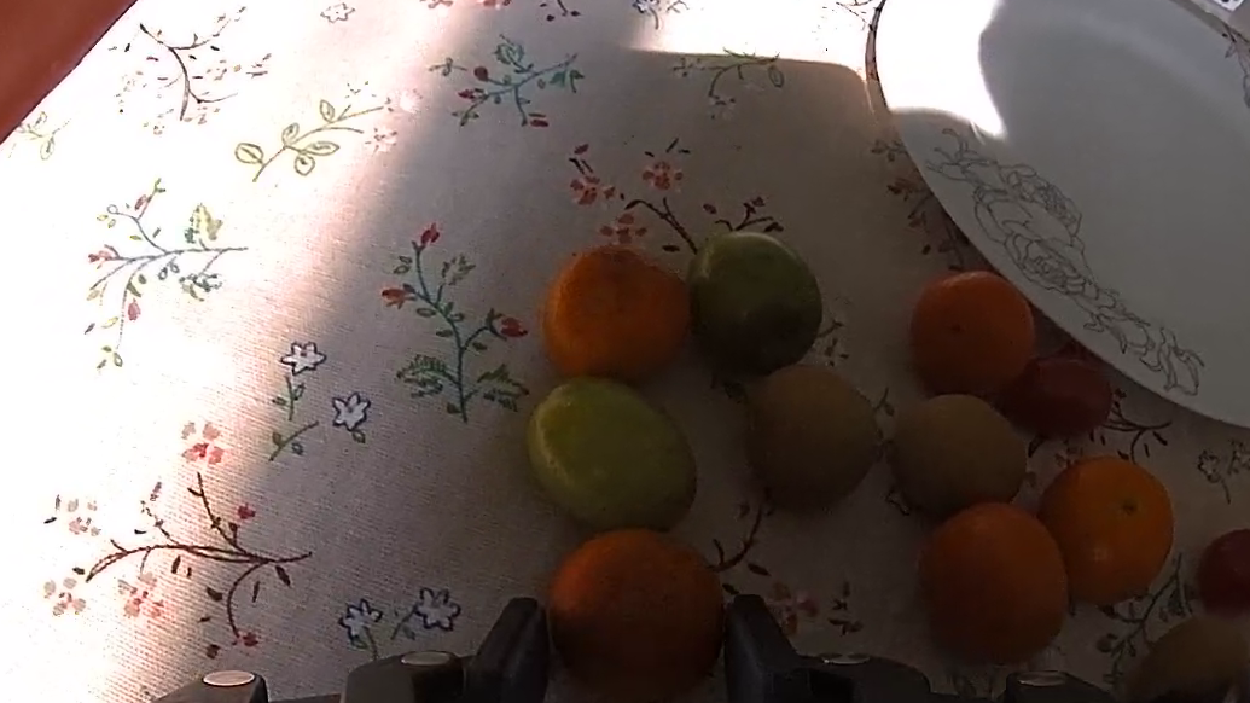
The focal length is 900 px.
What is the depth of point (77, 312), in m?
0.190
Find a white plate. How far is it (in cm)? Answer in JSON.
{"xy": [1092, 133], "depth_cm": 26.2}
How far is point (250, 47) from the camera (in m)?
0.241
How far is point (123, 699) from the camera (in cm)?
15.0
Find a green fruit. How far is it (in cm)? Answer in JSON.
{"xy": [615, 465], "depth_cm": 16.9}
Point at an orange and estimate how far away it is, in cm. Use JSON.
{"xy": [1105, 509], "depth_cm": 17.3}
